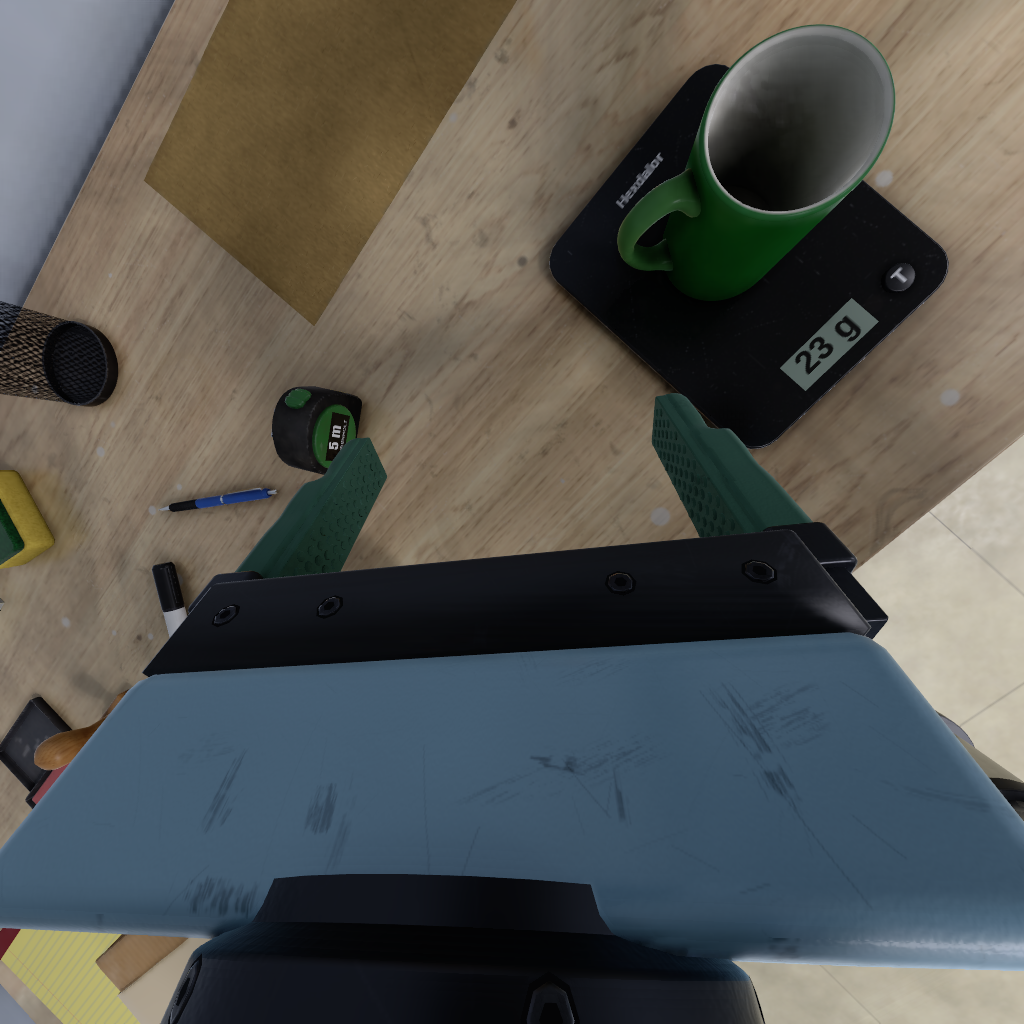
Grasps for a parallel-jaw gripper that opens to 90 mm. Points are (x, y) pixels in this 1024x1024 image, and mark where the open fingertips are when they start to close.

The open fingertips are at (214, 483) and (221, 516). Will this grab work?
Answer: Yes

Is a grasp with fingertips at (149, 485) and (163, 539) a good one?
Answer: No

